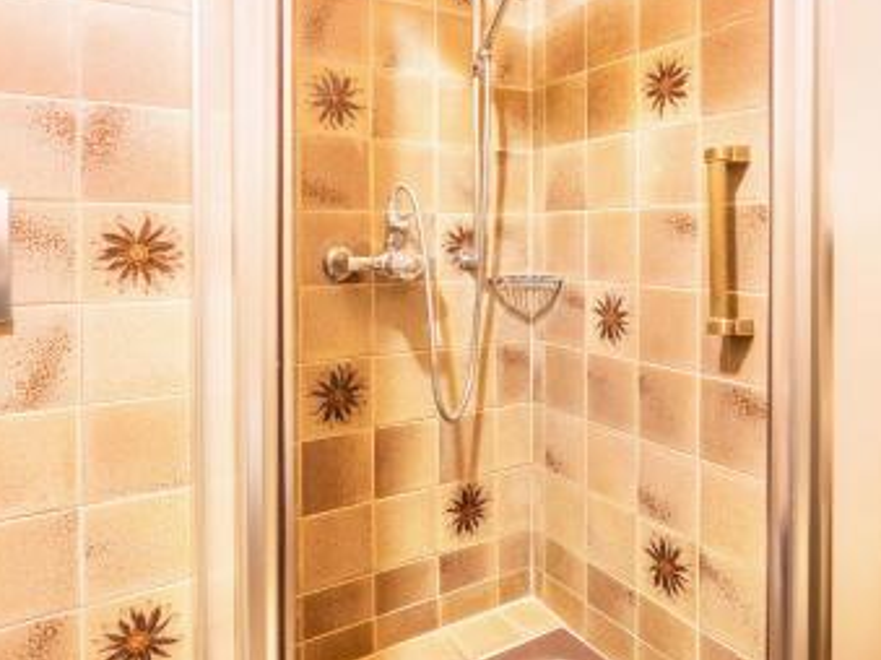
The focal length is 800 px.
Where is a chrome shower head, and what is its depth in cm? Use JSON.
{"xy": [502, 6], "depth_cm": 153.9}
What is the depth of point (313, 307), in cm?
149.5
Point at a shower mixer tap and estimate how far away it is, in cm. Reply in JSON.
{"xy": [383, 261], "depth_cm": 152.1}
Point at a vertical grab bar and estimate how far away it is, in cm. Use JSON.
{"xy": [723, 240], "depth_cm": 130.8}
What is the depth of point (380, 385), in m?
1.585
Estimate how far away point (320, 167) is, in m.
1.490
